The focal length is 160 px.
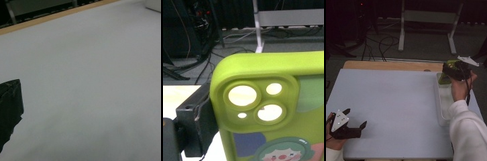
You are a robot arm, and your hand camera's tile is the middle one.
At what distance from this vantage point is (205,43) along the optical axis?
1.743 meters

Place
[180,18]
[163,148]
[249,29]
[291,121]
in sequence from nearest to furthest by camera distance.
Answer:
1. [163,148]
2. [291,121]
3. [180,18]
4. [249,29]

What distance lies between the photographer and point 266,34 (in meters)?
1.942

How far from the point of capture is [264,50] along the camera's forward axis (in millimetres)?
1690

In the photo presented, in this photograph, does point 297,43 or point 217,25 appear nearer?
point 217,25

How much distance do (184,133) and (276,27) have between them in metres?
2.125

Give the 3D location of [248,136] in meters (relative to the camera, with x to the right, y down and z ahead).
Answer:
(0.003, 0.031, 0.088)

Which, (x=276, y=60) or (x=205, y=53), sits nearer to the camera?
(x=276, y=60)

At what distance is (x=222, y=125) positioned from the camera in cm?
8.3

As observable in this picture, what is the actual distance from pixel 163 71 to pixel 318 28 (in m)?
1.767

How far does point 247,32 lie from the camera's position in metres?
2.055

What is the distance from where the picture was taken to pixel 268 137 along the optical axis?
0.290 ft

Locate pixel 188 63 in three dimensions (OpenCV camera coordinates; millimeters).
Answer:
(-540, -168, 1681)

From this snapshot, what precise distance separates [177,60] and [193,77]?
338 millimetres

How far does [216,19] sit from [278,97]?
147.9 cm

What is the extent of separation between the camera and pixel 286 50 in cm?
162.4

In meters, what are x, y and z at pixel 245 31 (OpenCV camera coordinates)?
(0.034, -0.644, 2.073)

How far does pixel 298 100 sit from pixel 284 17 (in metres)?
1.529

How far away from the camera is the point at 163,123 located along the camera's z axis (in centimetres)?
6.7

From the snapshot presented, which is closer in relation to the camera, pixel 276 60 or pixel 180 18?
pixel 276 60

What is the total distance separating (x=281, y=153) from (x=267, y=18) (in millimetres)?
1543

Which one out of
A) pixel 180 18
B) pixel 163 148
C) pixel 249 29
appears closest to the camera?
pixel 163 148

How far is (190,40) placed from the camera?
1490 millimetres
